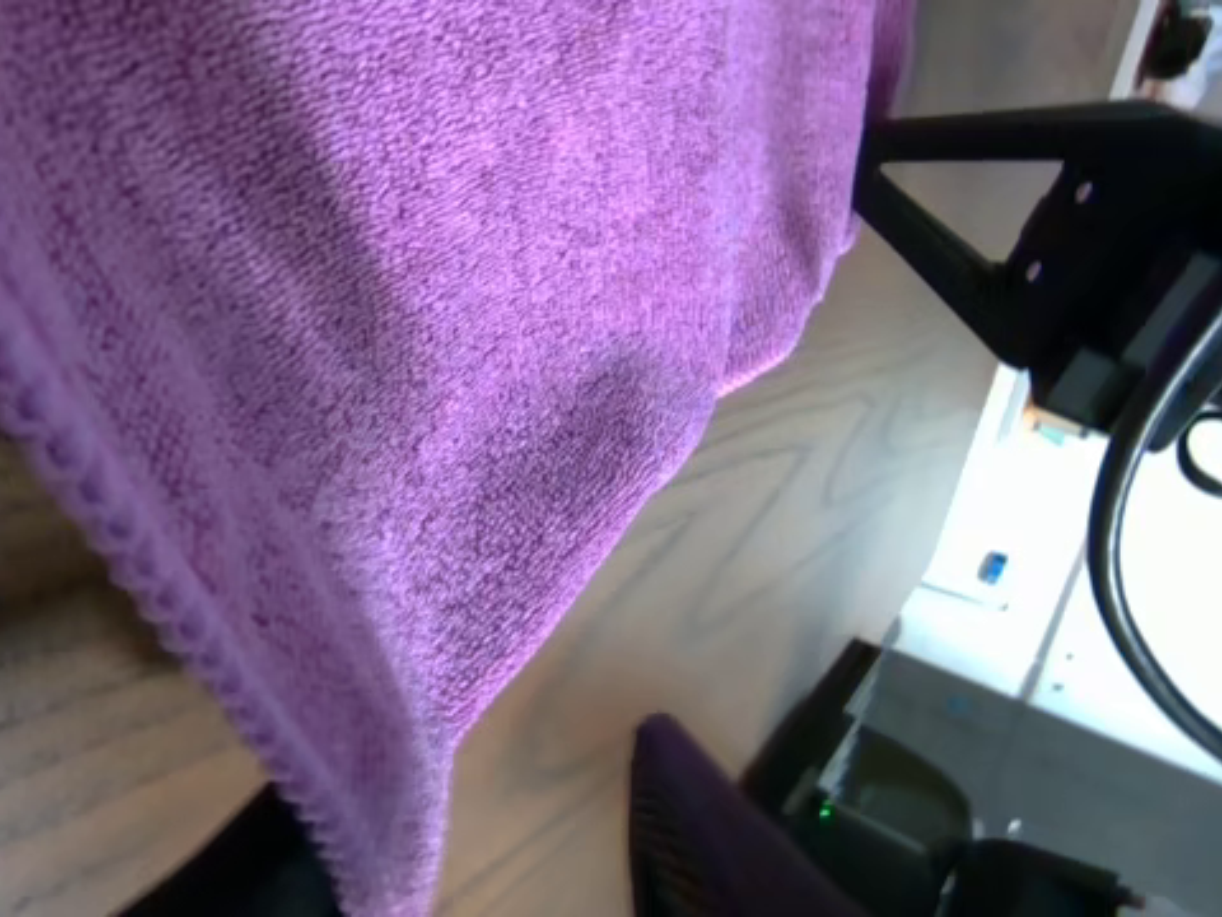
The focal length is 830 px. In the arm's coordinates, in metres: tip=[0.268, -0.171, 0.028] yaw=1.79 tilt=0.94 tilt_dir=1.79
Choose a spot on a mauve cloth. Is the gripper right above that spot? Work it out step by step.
Mauve cloth: at (355, 263)
Where the gripper would land: (258, 618)
Gap right in the image ≈ 0.017 m
Gap up in the image ≈ 0.048 m
Image right, in the arm's axes = (cos(yaw), sin(yaw)) = (cos(1.79), sin(1.79)) = (-0.217, 0.976)
Image up, in the arm's axes = (-sin(yaw), cos(yaw)) = (-0.976, -0.217)
Move = gap right * image right + gap up * image up = 0.017 * (-0.217, 0.976) + 0.048 * (-0.976, -0.217) = (-0.051, 0.006) m
Target = tip + move = (0.268, -0.171) + (-0.051, 0.006) = (0.217, -0.165) m
Distance to move = sqrt((-0.051)^2 + 0.006^2) = 0.051 m
Lined up (within 0.02 m)? 0.051 >= 0.02, so no
